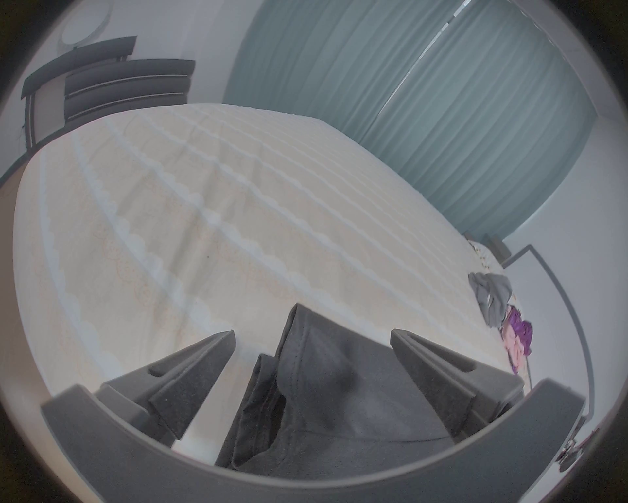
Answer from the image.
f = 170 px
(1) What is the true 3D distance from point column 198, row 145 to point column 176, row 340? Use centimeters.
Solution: approximately 28.5 cm
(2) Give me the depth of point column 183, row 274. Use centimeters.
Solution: approximately 11.4 cm
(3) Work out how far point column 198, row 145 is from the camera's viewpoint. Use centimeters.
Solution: approximately 21.8 cm
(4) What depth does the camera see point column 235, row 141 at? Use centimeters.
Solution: approximately 27.5 cm
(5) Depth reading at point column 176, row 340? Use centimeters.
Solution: approximately 8.6 cm
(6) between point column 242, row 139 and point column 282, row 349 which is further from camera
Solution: point column 242, row 139
